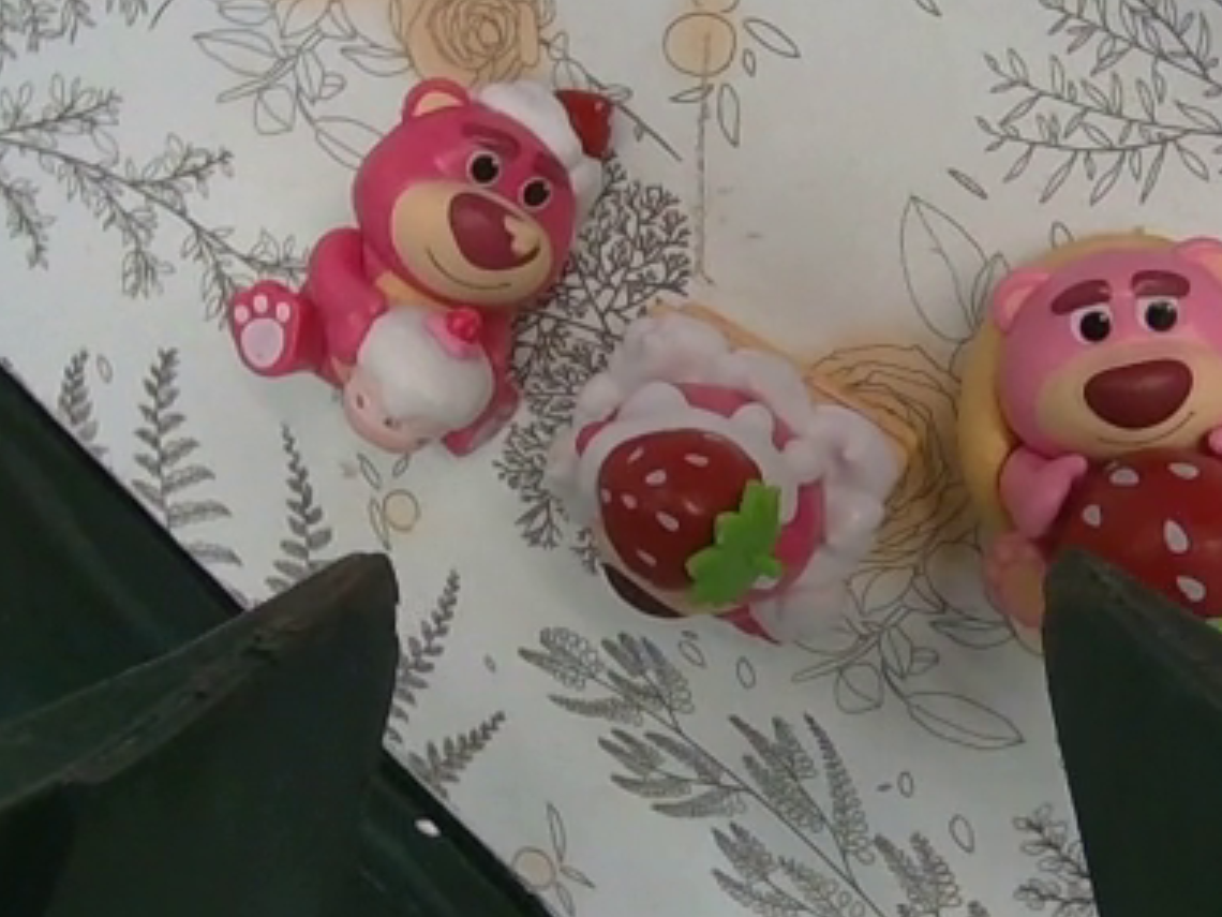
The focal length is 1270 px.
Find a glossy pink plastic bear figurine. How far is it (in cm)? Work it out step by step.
Location: (477, 191)
Edges: (349, 415), (475, 94)
Size in pixels = √((475 − 349)² + (415 − 94)²) = 345 px
Physical size ≈ 5.5 cm
Depth = focal length × physical size / size in pixels = 1270 × 5.5 / 345 = 20.2 cm
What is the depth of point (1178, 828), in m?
0.105
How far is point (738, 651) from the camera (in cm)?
22.9
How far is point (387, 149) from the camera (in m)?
0.200
